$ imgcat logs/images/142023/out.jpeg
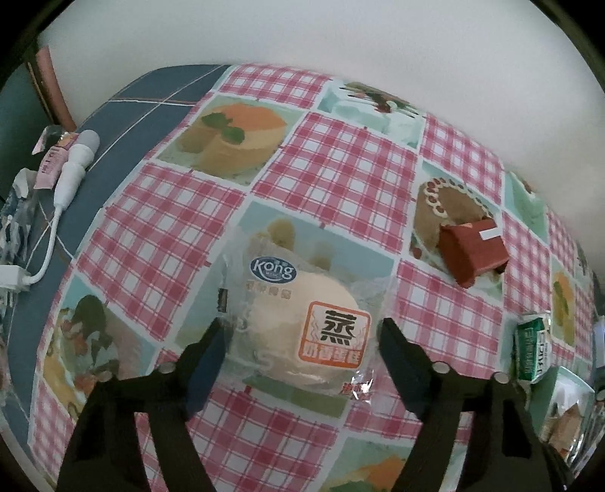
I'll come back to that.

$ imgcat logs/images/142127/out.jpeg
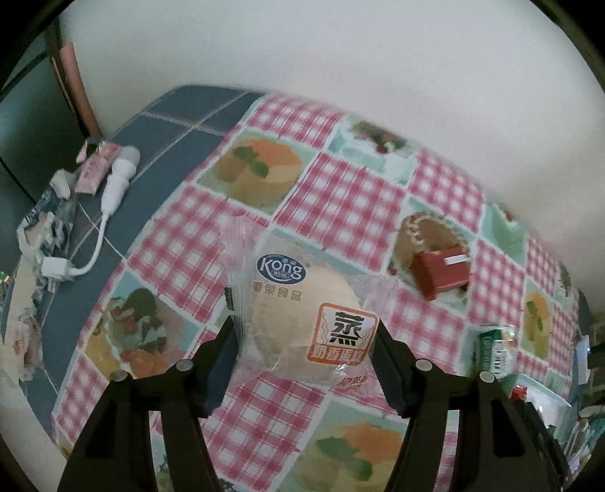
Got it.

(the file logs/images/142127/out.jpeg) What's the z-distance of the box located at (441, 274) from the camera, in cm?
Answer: 20.5 centimetres
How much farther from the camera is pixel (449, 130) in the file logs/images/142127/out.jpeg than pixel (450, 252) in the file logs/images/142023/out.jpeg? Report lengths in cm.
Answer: 11.1 centimetres
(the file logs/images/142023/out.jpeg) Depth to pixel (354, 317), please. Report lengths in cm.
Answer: 10.6 centimetres
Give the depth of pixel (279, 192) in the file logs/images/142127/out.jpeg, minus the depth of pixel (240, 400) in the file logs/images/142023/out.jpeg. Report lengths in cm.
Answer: 14.4 centimetres
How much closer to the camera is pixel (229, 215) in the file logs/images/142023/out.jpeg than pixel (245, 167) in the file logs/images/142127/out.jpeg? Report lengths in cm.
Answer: 10.9 centimetres
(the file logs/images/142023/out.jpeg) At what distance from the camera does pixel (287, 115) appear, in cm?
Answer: 20.8 centimetres
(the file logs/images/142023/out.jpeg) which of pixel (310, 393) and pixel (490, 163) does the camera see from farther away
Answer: pixel (490, 163)
